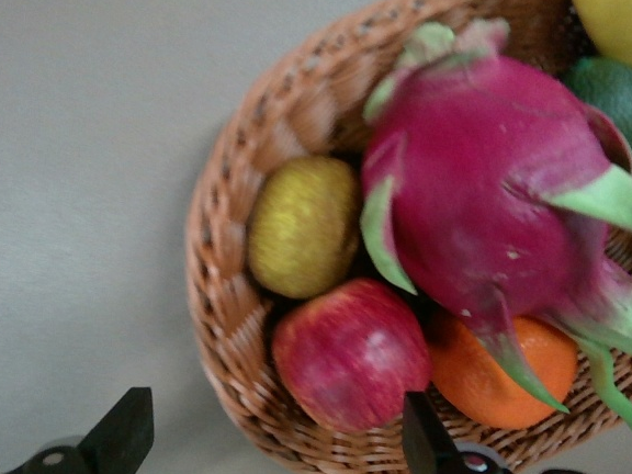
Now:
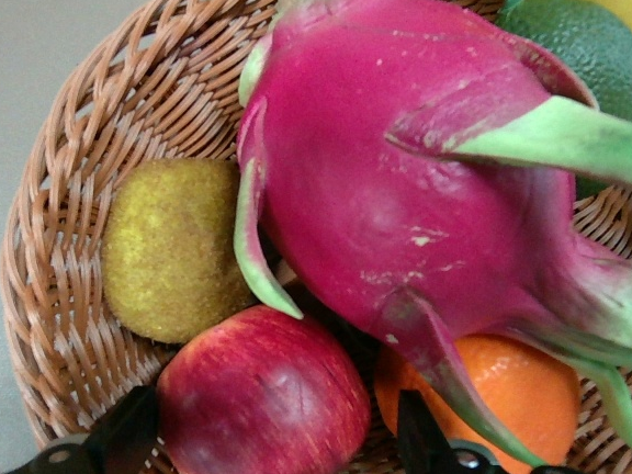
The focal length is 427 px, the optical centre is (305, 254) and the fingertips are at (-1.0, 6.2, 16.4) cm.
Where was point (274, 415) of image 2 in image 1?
[377, 364]
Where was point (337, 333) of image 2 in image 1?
[410, 304]
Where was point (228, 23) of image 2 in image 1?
[365, 54]
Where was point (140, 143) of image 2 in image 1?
[286, 141]
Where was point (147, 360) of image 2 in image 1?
[260, 306]
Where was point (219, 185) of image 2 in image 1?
[348, 185]
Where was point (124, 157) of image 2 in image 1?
[275, 152]
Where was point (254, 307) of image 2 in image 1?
[353, 281]
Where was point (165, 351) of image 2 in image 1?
[270, 299]
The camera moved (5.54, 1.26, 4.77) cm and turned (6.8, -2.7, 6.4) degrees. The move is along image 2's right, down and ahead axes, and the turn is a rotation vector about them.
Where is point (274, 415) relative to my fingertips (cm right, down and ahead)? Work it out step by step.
Same point in image 1: (377, 364)
Lens distortion: small
Without the rotation = (377, 364) rotated by (-6.8, 2.7, -6.4) degrees = (416, 411)
Disparity in x = 416 - 274 = 142 px
Pixels from centre = 416 - 305 = 111 px
Depth = (focal length × move right - pixels from centre × move ahead) / disparity = (427 × 5.54 - 111 × 4.77) / 142 = (2365.58 - 529.47) / 142 = 1836.11 / 142 = 12.9 cm
Right of the camera = (x - centre x) × depth / focal length = (274 - 305) × 12.9 / 427 = -0.9 cm
Down from the camera = (y - centre y) × depth / focal length = (415 - 254) × 12.9 / 427 = 4.9 cm
From the fingertips = (right, down, depth) - fingertips = (-0.9, 4.9, 12.9) - (-1.0, 6.2, 16.4) = (0.1, -1.3, -3.5) cm
Between the fingers? maybe
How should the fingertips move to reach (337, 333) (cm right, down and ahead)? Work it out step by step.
Same point in image 1: (410, 304)
Lens distortion: small
Without the rotation = (410, 304) rotated by (-6.8, 2.7, -6.4) degrees = (442, 344)
Disparity in x = 442 - 337 = 105 px
Pixels from centre = 442 - 305 = 137 px
Depth = (focal length × move right - pixels from centre × move ahead) / disparity = (427 × 5.54 - 137 × 4.77) / 105 = (2365.58 - 653.49) / 105 = 1712.09 / 105 = 16.3 cm
Right of the camera = (x - centre x) × depth / focal length = (337 - 305) × 16.3 / 427 = 1.2 cm
Down from the camera = (y - centre y) × depth / focal length = (333 - 254) × 16.3 / 427 = 3.0 cm
From the fingertips = (right, down, depth) - fingertips = (1.2, 3.0, 16.3) - (-1.0, 6.2, 16.4) = (2.2, -3.2, -0.1) cm
Between the fingers? no
